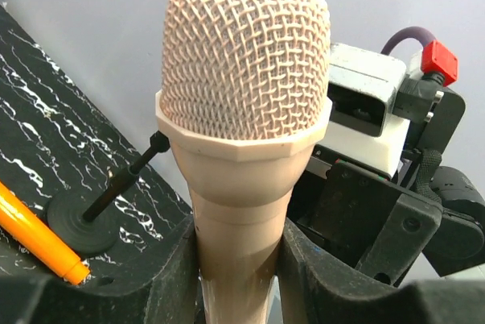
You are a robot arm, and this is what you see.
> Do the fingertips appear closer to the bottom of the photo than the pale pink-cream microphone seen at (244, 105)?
Yes.
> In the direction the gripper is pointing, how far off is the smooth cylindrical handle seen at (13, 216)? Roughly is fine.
Approximately 13 cm.
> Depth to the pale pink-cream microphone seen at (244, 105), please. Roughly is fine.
7 cm or so.
